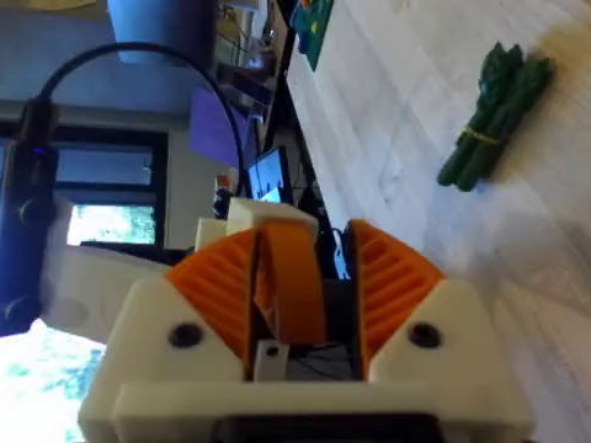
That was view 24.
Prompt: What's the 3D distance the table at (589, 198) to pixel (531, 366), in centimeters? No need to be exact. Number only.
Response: 10

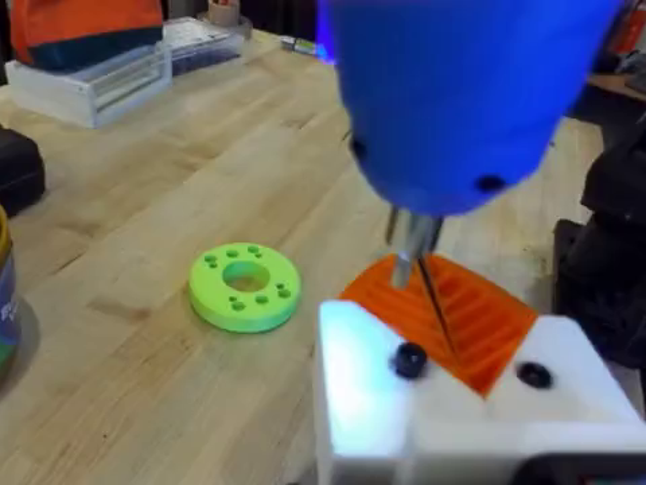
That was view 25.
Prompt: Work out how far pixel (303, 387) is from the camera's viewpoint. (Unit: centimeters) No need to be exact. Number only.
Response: 34

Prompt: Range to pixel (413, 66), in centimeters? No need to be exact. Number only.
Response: 8

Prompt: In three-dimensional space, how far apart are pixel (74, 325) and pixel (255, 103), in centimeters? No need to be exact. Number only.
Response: 46

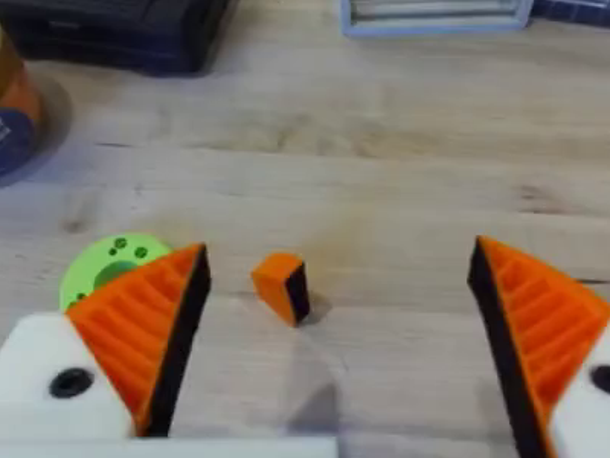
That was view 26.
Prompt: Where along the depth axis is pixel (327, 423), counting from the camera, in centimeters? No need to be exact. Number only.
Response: 38

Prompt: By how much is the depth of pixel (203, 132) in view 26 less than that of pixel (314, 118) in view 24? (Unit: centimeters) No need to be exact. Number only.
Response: 18

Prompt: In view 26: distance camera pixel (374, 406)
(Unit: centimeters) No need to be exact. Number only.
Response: 39

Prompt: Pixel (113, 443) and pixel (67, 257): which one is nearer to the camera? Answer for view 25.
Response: pixel (113, 443)

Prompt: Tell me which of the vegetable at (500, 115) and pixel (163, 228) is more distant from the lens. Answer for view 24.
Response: pixel (163, 228)

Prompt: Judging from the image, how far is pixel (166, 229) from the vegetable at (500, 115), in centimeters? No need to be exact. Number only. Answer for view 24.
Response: 293

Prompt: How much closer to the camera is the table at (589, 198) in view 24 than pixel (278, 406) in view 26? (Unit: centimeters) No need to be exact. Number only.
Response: 16

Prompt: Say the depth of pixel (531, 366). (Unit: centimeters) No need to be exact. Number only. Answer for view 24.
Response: 26

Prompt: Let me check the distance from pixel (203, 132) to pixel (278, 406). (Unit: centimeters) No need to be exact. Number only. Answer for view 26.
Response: 25

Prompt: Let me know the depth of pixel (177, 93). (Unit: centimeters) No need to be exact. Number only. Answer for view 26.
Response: 53

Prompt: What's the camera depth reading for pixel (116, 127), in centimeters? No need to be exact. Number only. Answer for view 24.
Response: 329

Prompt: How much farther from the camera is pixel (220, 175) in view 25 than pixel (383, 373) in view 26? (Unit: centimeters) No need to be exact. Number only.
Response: 14

